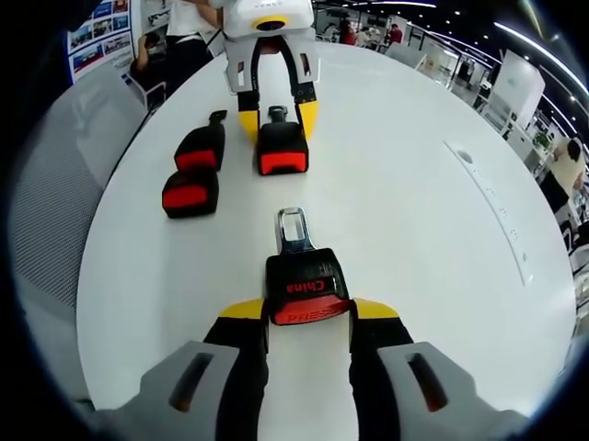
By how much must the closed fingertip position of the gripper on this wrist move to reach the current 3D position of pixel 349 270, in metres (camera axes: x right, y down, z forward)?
(0.034, -0.022, 0.018)

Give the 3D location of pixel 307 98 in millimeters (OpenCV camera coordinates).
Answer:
(8, -132, 186)

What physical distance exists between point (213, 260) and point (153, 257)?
6.3cm

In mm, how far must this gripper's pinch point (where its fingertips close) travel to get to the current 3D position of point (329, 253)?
42

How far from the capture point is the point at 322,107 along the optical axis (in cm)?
29.0

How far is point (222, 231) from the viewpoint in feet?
0.513

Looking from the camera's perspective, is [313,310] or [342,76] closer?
[313,310]

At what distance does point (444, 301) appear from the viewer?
12.8 centimetres

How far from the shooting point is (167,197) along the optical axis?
0.140 meters

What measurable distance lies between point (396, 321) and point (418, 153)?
0.854 feet

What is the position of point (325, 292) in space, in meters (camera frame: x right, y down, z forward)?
(0.015, 0.044, 0.110)

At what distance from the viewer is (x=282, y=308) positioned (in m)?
0.105

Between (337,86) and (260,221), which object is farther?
(337,86)

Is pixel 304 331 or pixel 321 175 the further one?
pixel 321 175

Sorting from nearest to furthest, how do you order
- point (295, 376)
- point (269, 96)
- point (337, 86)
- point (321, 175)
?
1. point (295, 376)
2. point (321, 175)
3. point (269, 96)
4. point (337, 86)

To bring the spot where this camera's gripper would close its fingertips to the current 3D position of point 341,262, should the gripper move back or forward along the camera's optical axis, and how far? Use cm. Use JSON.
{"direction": "forward", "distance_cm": 2.2}

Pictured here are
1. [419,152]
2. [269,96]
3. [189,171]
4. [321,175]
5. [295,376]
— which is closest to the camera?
[295,376]

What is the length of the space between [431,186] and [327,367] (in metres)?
0.232

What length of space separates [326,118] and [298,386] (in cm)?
32.4

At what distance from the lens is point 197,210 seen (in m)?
0.151

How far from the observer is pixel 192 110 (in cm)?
29.2

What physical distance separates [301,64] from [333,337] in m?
0.253

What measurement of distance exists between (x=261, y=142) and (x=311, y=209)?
82mm

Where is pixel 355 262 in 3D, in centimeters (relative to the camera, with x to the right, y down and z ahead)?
(4.4, 3.4, 14.8)

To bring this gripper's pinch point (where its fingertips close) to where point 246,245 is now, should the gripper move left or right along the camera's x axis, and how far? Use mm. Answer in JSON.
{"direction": "left", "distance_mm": 47}

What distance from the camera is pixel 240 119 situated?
0.616 ft

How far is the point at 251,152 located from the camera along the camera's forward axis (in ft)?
0.710
